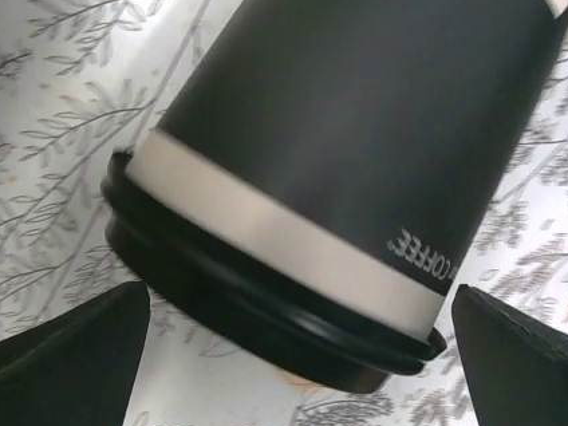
Would you say pixel column 290, row 397 or pixel column 344, row 47 is farther from the camera?
pixel column 290, row 397
Pixel column 7, row 279 — depth? (Unit: millimeters) A rough figure will do.
around 170 mm
is pixel column 436, row 102 nearer to camera compared to pixel column 189, row 367
yes
